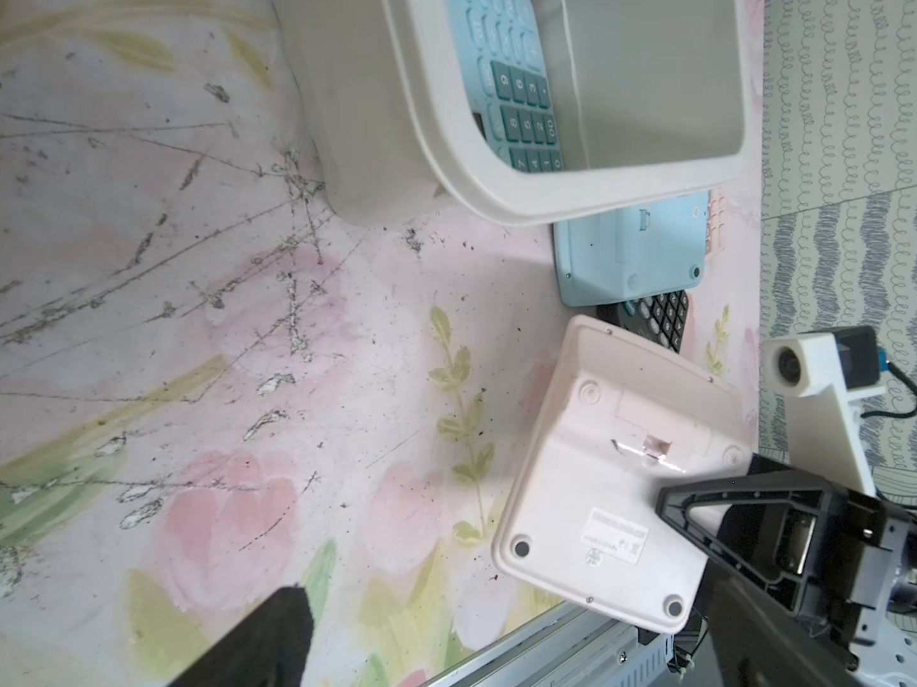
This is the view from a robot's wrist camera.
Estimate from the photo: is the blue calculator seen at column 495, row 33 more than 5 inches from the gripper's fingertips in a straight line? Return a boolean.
true
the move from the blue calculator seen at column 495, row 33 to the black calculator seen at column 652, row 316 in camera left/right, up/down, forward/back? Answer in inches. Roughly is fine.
6 right; 5 down; 6 forward
